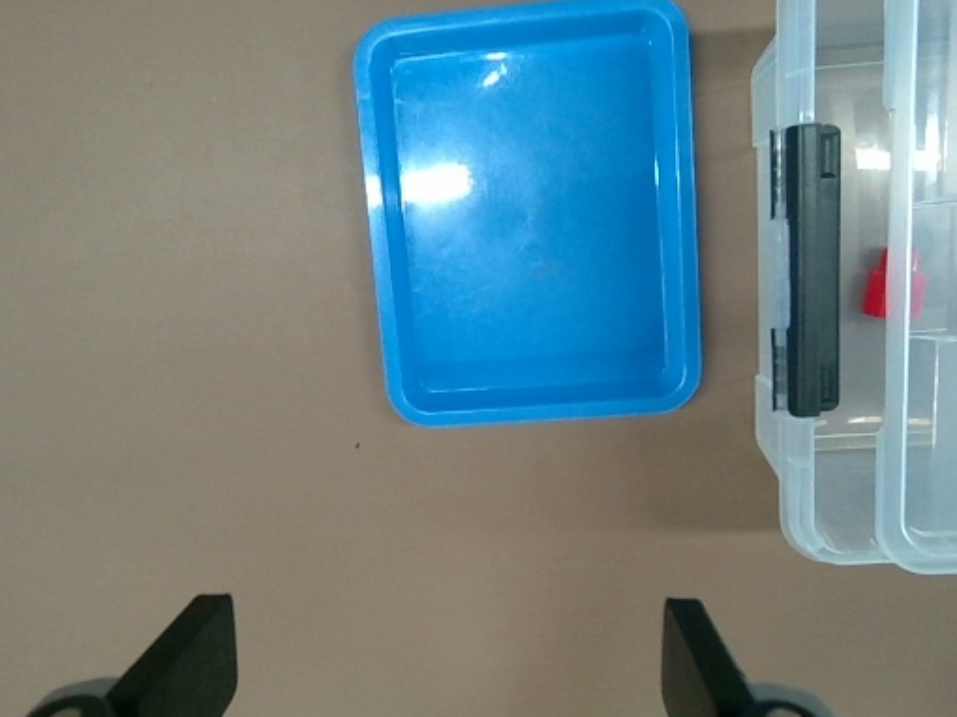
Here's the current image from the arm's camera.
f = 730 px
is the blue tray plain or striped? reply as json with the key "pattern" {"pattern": "plain"}
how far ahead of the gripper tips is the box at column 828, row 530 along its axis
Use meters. 0.322 meters
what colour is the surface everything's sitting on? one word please brown
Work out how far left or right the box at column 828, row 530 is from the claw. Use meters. right by 0.237 meters
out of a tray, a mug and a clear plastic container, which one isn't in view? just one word mug
